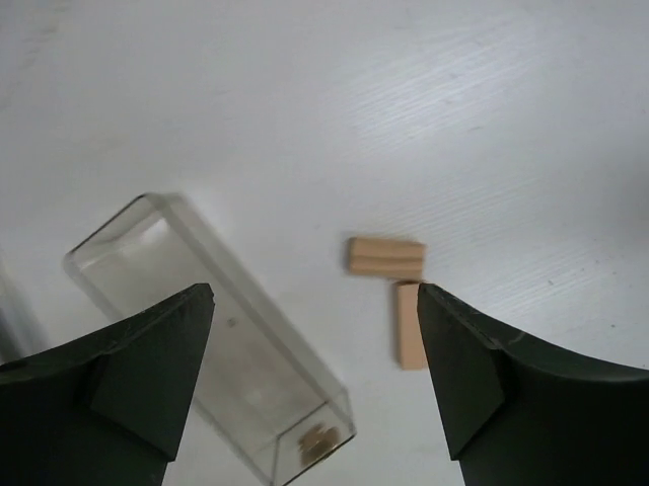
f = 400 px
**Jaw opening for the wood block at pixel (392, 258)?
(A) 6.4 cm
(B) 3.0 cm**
B

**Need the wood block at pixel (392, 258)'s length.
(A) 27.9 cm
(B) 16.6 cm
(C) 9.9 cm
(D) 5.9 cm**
D

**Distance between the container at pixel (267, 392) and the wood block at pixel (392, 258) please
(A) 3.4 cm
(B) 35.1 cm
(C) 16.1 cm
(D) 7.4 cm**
C

